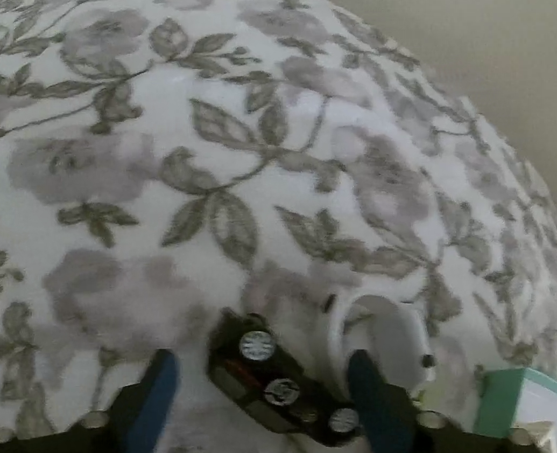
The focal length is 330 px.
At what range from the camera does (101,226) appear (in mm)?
127

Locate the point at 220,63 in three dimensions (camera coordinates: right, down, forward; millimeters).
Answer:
(-35, -104, 189)

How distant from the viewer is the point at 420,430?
0.217ft

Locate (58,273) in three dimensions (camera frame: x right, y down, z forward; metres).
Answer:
(-0.090, 0.017, 0.114)

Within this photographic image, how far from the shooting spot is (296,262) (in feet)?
0.49

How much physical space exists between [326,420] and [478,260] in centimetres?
16.1

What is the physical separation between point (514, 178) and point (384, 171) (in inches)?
7.53

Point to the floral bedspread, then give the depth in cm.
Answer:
(153,170), 14.5 cm

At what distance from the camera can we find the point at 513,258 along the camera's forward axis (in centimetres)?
21.2

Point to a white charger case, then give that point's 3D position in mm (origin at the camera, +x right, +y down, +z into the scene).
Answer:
[379, 337], at (48, 51, 145)

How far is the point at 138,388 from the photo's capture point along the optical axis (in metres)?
0.08

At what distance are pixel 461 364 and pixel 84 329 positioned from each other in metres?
0.20

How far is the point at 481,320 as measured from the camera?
0.586 ft

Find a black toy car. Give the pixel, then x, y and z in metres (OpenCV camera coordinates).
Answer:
(282,380), at (0.002, 0.050, 0.099)

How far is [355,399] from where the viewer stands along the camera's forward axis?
10.0 centimetres

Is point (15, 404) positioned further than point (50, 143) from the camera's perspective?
No

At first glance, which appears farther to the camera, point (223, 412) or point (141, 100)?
point (141, 100)

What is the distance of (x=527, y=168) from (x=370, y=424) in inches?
14.02

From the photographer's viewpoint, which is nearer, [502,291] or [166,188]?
[166,188]

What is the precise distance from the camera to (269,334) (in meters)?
0.10
